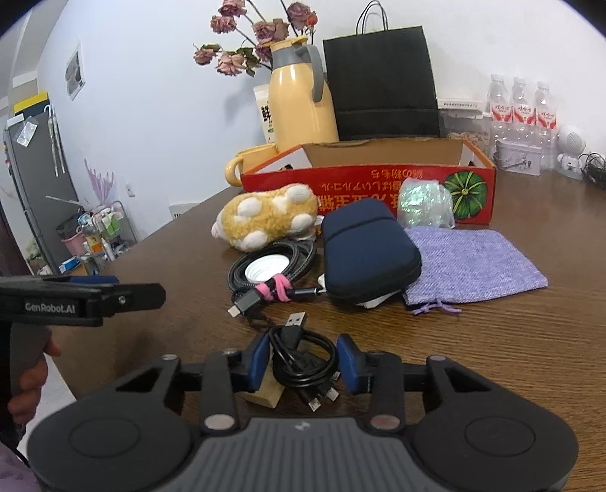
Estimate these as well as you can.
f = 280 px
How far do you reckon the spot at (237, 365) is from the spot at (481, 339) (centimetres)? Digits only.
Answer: 15.8
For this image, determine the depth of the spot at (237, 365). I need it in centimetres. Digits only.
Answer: 9.7
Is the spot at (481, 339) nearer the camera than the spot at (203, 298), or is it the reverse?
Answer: spot at (481, 339)
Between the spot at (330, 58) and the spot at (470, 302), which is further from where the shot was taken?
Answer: spot at (330, 58)
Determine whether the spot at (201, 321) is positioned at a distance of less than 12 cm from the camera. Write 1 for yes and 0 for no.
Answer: 0
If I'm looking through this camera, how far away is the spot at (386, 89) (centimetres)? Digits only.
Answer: 51.9
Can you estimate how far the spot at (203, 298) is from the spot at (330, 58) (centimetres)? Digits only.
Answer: 62.7
